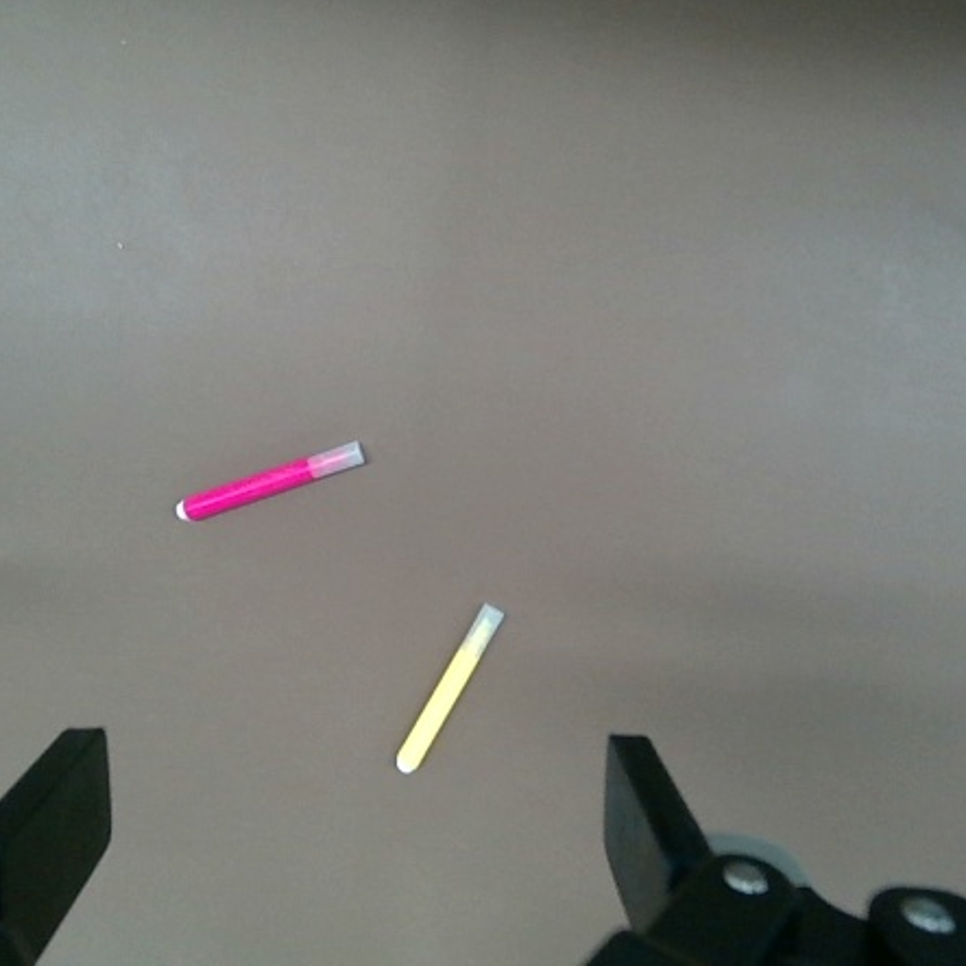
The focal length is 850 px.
measured fingertip distance to the magenta pen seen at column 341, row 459 = 41.6 centimeters.
